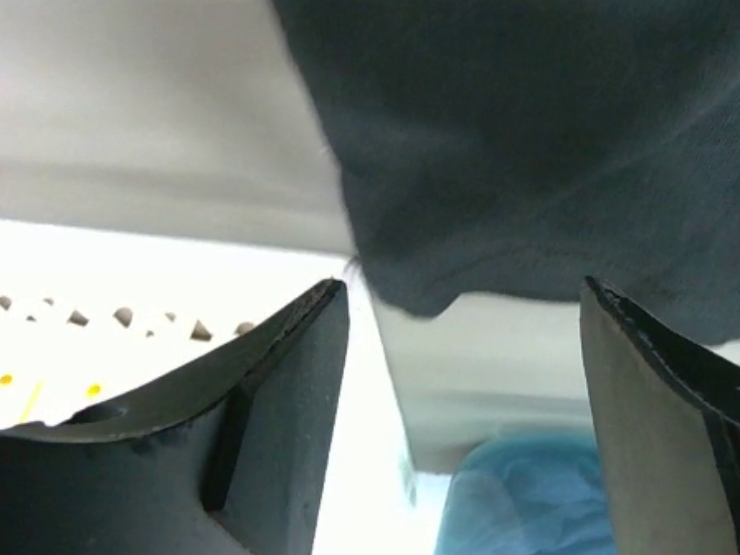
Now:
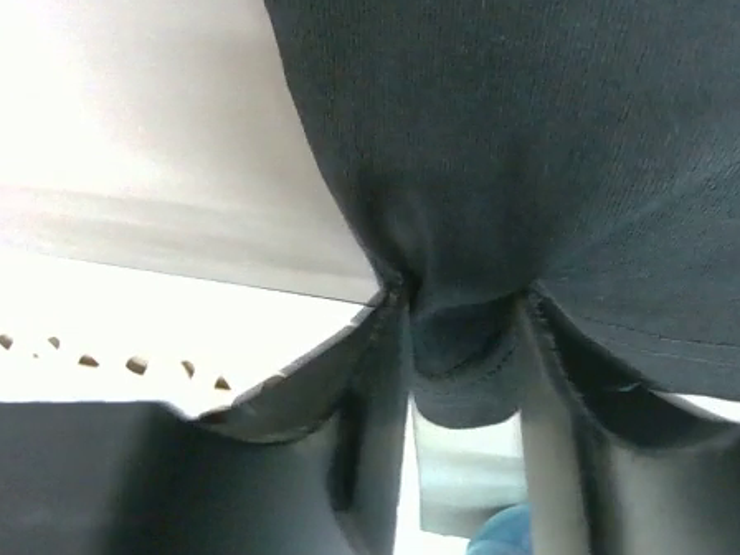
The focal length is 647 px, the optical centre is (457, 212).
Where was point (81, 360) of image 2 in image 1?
[71, 318]
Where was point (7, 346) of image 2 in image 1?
[6, 306]
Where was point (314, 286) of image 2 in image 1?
[287, 240]
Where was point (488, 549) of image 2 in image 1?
[471, 479]
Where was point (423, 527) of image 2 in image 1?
[412, 466]
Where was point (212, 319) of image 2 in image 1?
[195, 275]
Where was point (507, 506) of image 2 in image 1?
[487, 441]
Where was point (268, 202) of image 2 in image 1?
[236, 163]
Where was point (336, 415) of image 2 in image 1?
on the gripper
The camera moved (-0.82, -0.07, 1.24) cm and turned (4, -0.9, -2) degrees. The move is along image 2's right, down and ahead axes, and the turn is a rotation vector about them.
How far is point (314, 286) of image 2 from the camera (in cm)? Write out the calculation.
Match in image 1: (287, 240)
Lens distortion: small
Corrected for the turn = (287, 240) rotated by (-4, 0.9, 2) degrees = (295, 279)
Parallax in x = 295 - 314 = -19 px
Pixels from centre = 295 - 457 = -162 px
Depth = (focal length × move right - pixels from centre × move ahead) / parallax = (647 × (-0.82) - (-162) × 1.24) / (-19) = (-530.54 - (-200.88)) / (-19) = -329.66 / (-19) = 17.4 cm
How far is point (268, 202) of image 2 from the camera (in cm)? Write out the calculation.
Match in image 1: (236, 163)
Lens distortion: small
Corrected for the turn = (236, 163) rotated by (-4, 0.9, 2) degrees = (249, 201)
Parallax in x = 249 - 268 = -19 px
Pixels from centre = 249 - 457 = -208 px
Depth = (focal length × move right - pixels from centre × move ahead) / parallax = (647 × (-0.82) - (-208) × 1.24) / (-19) = (-530.54 - (-257.92)) / (-19) = -272.62 / (-19) = 14.3 cm
